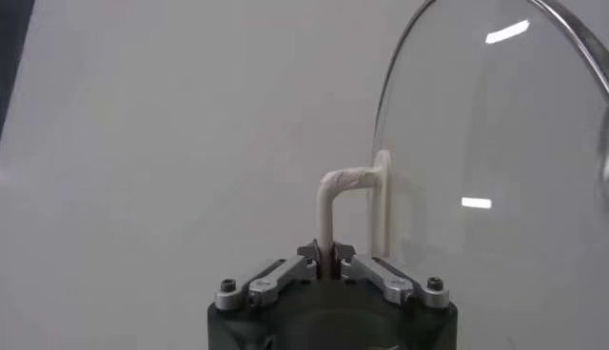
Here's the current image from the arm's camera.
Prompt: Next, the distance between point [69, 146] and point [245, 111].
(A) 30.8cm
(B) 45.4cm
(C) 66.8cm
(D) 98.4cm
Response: (B)

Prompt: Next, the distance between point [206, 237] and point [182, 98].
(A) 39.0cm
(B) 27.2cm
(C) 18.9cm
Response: (B)

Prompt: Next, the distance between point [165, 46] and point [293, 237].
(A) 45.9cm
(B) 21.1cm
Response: (A)

